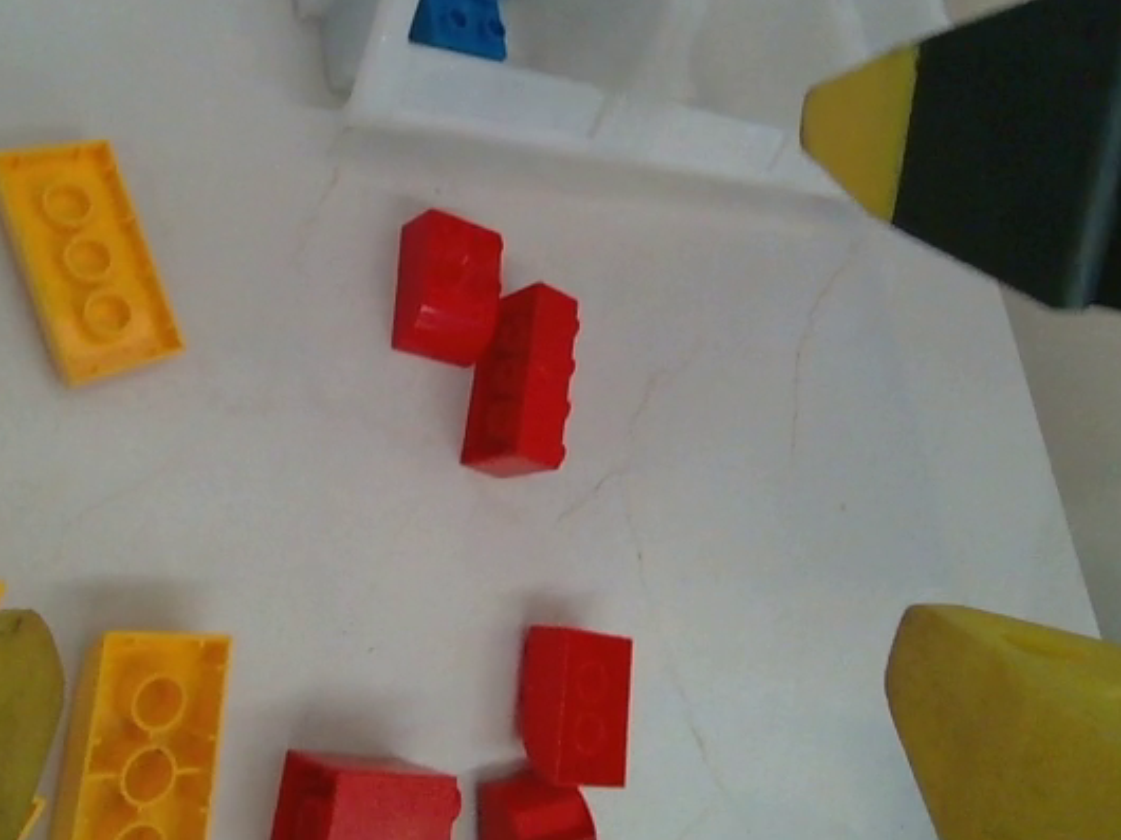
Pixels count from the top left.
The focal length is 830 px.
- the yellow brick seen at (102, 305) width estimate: 0.032 meters
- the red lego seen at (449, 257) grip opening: 0.035 meters
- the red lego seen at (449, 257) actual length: 0.051 meters
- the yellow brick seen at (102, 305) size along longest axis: 0.063 meters
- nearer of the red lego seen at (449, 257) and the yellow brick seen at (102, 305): the yellow brick
